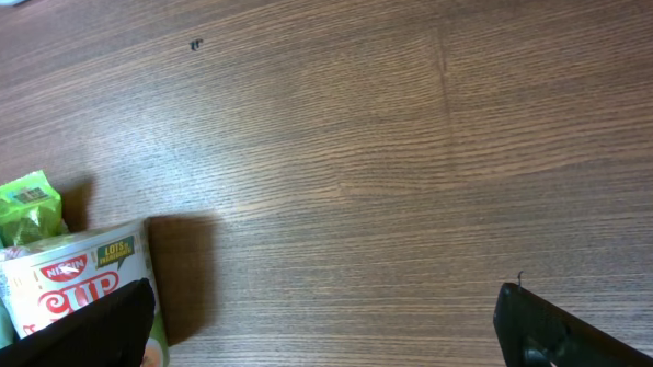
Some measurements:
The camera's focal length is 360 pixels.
How far is the green snack bag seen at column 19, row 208 beyond where the jaws currently end, along the gripper axis?
[1] 18.9 inches
[2] 6.2 inches
[3] 13.0 inches
[4] 8.9 inches
Answer: 2
Sideways adjustment for the green snack bag?
[1] left 9.1 inches
[2] right 9.1 inches
Answer: 1
